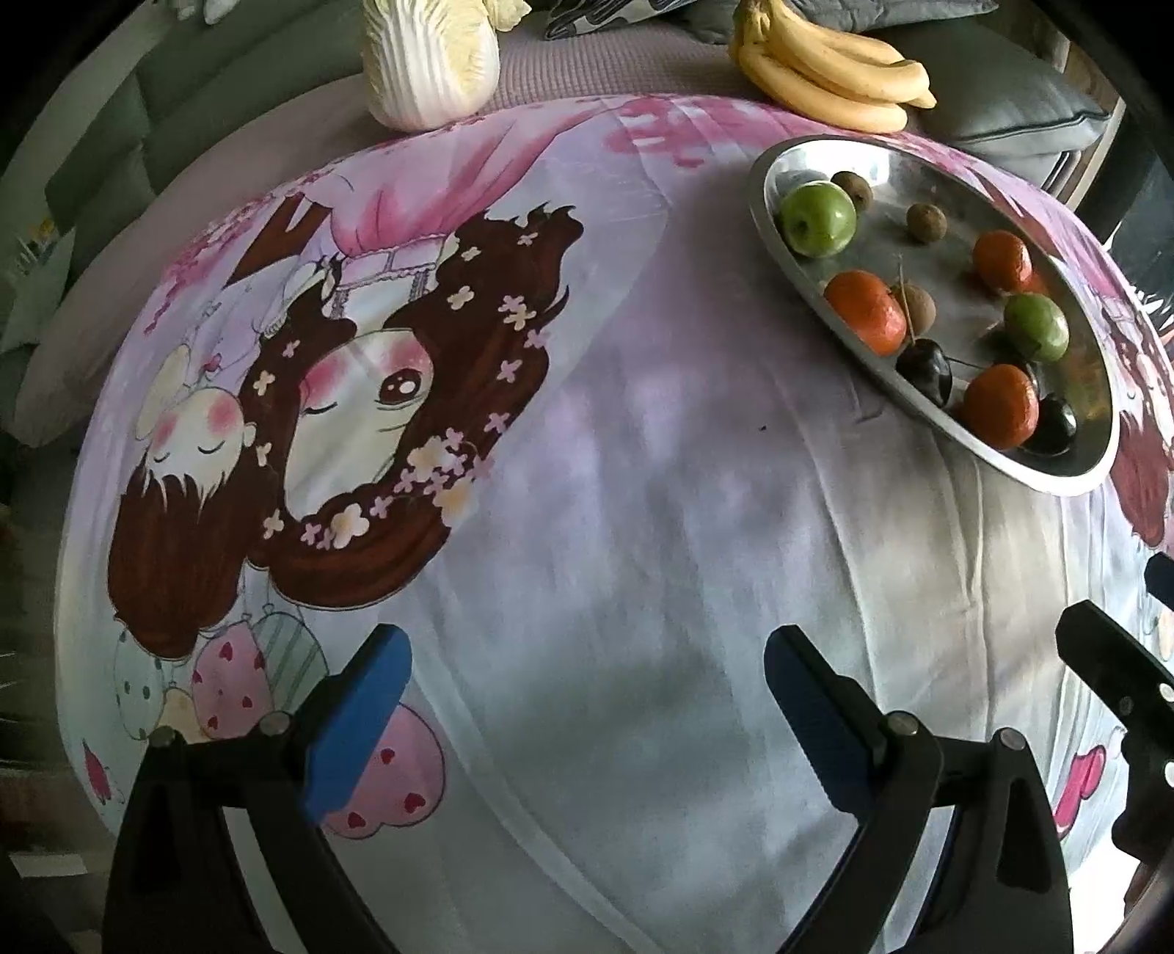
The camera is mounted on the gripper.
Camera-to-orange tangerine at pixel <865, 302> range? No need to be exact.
Estimated at 134 millimeters.
